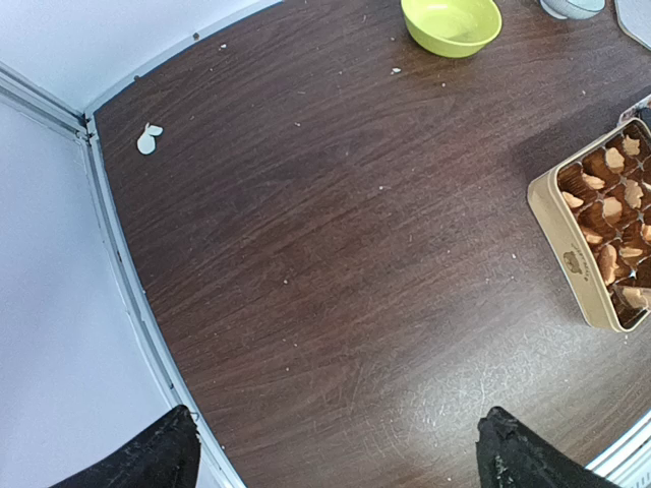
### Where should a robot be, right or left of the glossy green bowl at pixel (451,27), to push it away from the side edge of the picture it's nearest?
right

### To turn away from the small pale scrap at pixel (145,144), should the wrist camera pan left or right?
right

